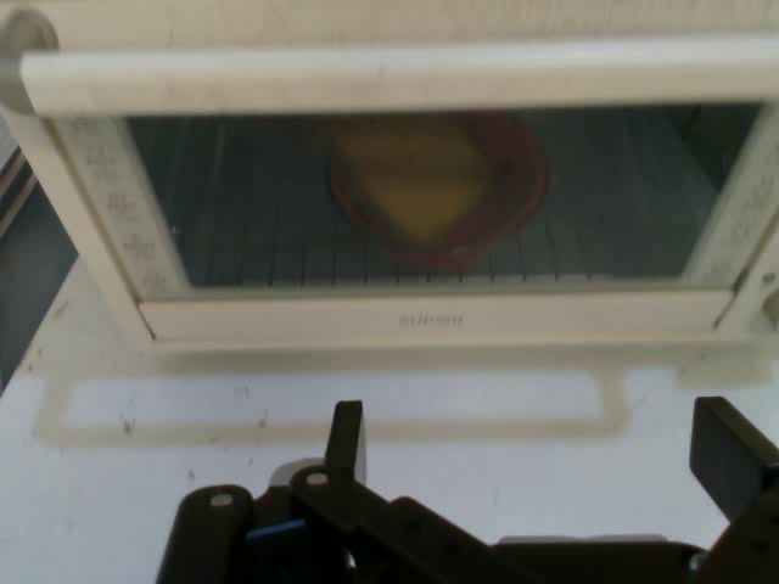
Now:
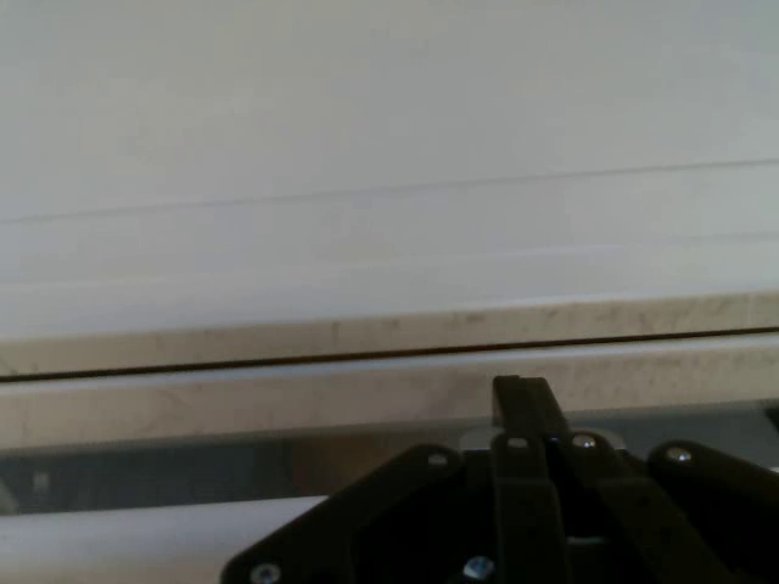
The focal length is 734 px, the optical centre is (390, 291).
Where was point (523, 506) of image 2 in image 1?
on the gripper
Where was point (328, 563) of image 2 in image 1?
on the gripper
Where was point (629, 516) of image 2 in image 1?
on the gripper
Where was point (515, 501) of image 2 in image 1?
on the gripper
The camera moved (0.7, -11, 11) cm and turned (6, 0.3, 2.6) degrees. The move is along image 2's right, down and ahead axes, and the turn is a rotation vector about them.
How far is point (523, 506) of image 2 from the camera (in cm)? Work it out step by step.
In image 1: it moves with the camera, so can't triangulate
Depth by eye ≈ 10.9 cm
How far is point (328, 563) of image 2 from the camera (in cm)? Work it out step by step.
In image 1: it moves with the camera, so can't triangulate
Depth by eye ≈ 10.3 cm
